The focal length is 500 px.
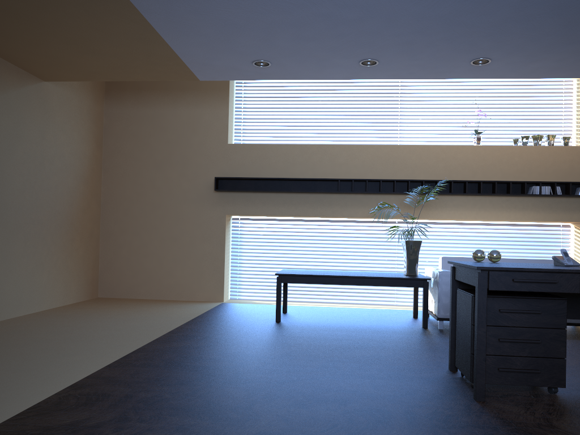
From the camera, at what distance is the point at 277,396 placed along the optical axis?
3.32 meters

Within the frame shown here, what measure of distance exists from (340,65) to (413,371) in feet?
11.4

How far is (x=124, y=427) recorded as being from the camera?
107 inches

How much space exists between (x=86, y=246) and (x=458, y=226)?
5.87 meters

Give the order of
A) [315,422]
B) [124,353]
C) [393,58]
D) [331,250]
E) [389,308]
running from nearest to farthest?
[315,422] → [124,353] → [393,58] → [389,308] → [331,250]

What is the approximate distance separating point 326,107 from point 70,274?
4751mm

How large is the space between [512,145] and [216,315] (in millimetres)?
5303

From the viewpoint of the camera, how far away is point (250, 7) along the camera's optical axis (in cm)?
433

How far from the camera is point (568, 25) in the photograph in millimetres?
4531

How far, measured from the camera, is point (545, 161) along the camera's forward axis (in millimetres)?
7573

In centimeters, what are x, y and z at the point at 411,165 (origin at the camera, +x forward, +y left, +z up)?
(777, -188, 102)

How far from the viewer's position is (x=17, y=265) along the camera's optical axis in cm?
614

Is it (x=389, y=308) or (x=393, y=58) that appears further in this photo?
(x=389, y=308)

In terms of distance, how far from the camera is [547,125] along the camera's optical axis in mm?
7931

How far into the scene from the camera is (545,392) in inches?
140

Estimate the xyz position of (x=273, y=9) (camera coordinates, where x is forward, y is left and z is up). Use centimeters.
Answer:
(436, 15, 192)

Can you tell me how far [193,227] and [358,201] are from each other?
266 cm

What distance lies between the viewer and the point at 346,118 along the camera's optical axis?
27.0ft

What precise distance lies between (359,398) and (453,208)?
16.6 ft

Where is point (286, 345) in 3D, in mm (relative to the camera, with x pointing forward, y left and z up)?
(4881, 36, -1118)

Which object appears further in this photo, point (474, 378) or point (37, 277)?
point (37, 277)

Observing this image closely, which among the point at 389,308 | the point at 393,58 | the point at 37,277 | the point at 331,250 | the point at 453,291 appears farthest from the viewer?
the point at 331,250
